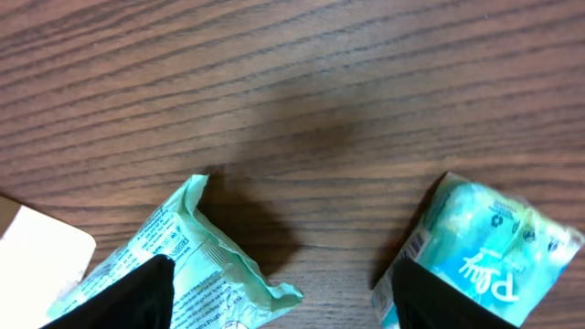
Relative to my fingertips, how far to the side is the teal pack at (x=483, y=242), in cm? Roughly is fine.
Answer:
Probably 8 cm to the right.
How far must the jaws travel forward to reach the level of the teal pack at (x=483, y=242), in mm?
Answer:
23 mm in the pointing direction.
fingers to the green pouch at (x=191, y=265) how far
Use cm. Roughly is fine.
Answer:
I'd put it at 5 cm.
